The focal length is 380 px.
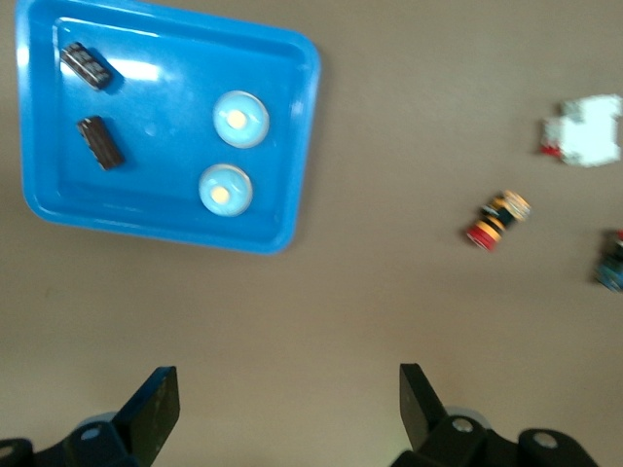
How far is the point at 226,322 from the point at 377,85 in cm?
38.0

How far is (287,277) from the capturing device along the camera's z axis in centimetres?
52.6

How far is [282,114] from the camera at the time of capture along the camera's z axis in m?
0.465

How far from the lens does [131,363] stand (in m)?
0.560

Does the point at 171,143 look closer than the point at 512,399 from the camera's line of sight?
Yes

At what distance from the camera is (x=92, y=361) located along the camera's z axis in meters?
0.557

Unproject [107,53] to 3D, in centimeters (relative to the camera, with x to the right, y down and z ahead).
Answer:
(-24.4, -21.6, 44.2)

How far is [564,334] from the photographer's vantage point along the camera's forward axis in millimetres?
560

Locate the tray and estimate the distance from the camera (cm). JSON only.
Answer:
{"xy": [307, 117], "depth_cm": 43.9}

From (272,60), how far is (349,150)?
0.143m

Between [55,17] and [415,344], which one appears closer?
[55,17]

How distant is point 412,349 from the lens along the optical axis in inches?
22.11

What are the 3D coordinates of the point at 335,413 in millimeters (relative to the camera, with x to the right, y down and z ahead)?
(34, 282, 592)

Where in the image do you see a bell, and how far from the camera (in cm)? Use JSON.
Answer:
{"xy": [239, 117], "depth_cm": 42.6}

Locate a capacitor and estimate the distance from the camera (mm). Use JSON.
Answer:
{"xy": [100, 143], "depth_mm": 449}

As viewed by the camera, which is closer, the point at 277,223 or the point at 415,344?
the point at 277,223

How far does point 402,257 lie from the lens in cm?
52.1

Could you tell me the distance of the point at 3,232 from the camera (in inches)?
19.70

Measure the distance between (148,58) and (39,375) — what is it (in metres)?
0.488

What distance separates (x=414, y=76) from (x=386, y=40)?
53 mm
